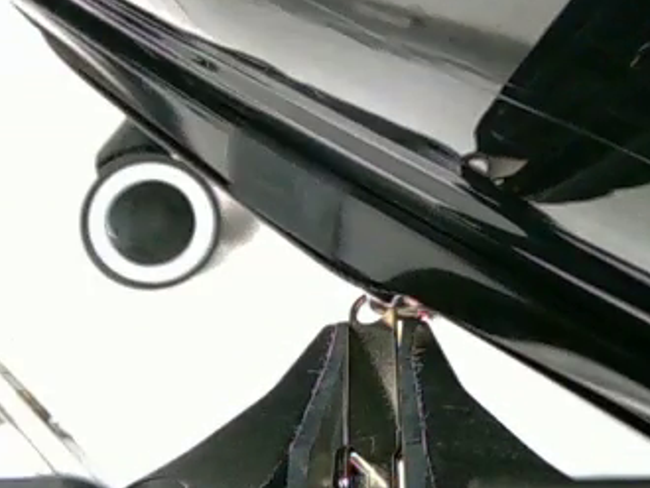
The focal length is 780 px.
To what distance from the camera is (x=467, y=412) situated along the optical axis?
3.80 inches

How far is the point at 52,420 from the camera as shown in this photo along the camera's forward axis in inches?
13.92

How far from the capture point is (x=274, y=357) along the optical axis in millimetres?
315

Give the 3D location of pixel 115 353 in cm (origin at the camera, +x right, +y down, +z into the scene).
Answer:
(-9.1, 4.8, 35.1)

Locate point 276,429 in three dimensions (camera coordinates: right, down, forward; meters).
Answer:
(-0.006, 0.022, 0.094)

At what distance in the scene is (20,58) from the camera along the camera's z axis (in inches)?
18.10

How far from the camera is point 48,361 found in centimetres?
36.6

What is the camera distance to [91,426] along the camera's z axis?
1.123ft

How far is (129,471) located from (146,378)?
1.49 inches

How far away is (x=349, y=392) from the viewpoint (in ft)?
0.415

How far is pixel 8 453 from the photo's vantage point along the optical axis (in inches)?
14.08

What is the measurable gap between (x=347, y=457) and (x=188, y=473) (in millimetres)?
41

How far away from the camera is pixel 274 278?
32.8cm

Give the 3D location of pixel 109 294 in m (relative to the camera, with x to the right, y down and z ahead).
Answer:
(-0.097, 0.023, 0.365)
